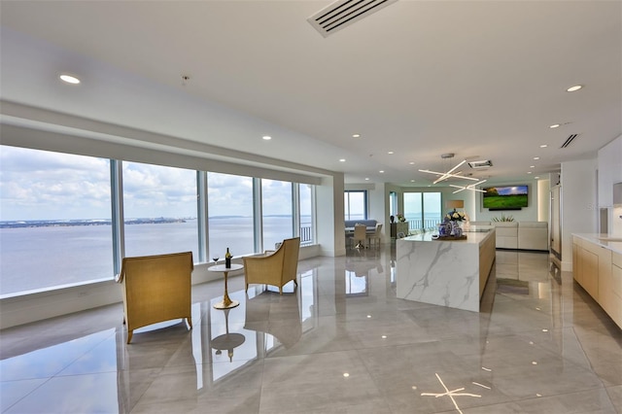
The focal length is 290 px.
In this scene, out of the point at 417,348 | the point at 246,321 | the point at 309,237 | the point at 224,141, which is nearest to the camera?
the point at 417,348

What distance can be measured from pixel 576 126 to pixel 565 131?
0.24 meters

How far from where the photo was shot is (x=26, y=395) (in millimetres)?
2271

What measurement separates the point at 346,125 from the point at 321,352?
8.58 ft

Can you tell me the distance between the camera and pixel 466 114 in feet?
10.6

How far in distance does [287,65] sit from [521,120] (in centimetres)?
302

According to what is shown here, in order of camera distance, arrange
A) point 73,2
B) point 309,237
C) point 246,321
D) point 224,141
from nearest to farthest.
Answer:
point 73,2
point 246,321
point 224,141
point 309,237

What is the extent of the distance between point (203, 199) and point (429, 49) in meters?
5.35

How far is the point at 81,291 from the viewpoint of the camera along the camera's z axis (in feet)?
14.1

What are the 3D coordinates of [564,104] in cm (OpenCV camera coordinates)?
(259, -105, 293)

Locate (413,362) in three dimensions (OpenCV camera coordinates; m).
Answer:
(0.95, 1.45, 2.66)

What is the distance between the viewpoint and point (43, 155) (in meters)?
4.22

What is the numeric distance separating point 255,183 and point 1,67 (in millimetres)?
5233

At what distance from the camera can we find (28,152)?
406 cm

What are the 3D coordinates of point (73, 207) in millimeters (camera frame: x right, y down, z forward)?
(-3756, 8, 4535)

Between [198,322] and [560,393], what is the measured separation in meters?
3.72

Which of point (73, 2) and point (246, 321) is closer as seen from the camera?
point (73, 2)

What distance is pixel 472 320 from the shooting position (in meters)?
3.67

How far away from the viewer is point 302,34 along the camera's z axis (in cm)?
175

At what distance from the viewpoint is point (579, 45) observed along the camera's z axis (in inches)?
74.0

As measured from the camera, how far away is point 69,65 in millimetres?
2418

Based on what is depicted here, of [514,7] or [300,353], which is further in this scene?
[300,353]

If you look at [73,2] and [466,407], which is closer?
[73,2]
